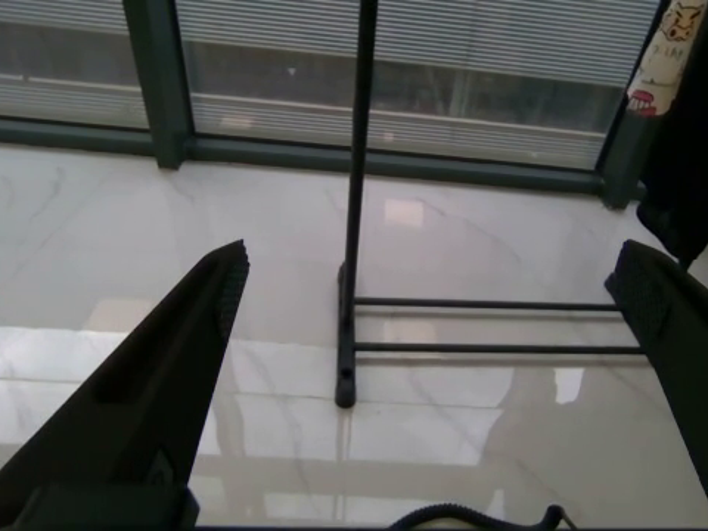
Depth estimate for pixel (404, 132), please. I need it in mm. 1586 millimetres
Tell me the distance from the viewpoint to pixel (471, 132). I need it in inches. 61.9 inches
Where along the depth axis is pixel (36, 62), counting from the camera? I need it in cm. 151.3 centimetres
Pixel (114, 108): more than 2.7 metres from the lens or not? no
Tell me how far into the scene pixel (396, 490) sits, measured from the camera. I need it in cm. 80.8 centimetres
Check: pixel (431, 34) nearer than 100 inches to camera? yes
